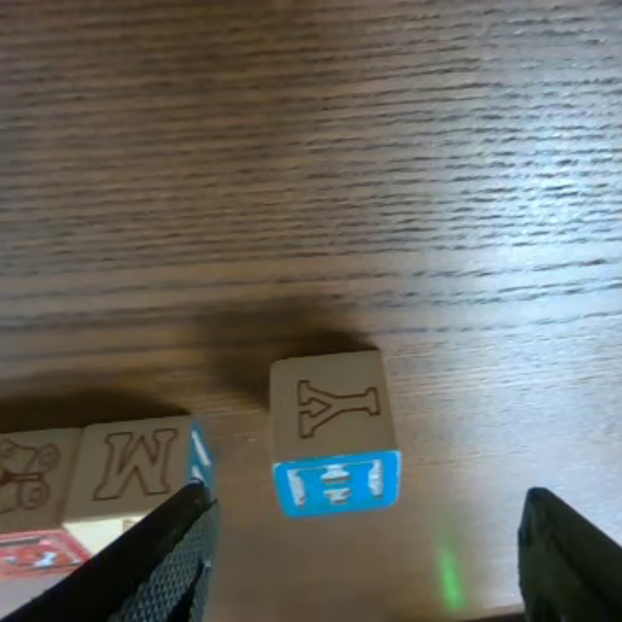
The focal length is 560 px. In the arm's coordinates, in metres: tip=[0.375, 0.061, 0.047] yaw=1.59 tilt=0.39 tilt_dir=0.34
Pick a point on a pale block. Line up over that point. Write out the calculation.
Pale block: at (337, 456)
Going straight down, the gripper lands at: (335, 288)
Error right in the image ≈ -0.003 m
Error up in the image ≈ -0.020 m
Image right, in the arm's axes = (cos(yaw), sin(yaw)) = (cos(1.59), sin(1.59)) = (-0.019, 1.000)
Image up, in the arm's axes = (-sin(yaw), cos(yaw)) = (-1.000, -0.019)
Move = error right × image right + error up × image up = -0.003 × (-0.019, 1.000) + (-0.020) × (-1.000, -0.019) = (0.020, -0.003) m
New position = tip + move = (0.375, 0.061) + (0.020, -0.003) = (0.395, 0.058) m
Distance to move = √(0.020² + (-0.003)²) = 0.02022 m
Lined up already (within 0.02 m)? 0.02022 ≥ 0.02, so no
